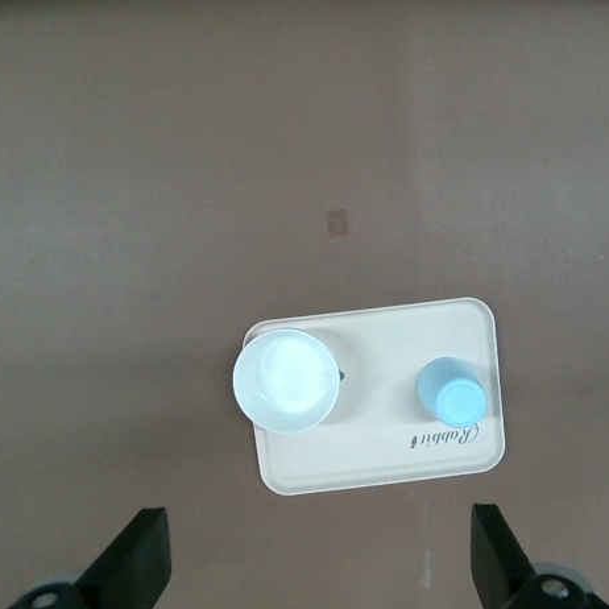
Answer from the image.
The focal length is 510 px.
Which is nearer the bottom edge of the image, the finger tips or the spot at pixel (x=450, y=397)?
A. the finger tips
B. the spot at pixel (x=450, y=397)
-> A
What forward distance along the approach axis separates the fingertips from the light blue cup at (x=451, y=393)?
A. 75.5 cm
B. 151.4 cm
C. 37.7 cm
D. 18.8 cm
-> C
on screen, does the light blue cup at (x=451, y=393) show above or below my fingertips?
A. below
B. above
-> B
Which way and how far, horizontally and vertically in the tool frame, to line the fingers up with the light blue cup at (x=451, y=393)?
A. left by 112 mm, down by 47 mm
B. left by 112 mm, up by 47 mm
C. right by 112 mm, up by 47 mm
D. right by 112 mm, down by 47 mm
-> D
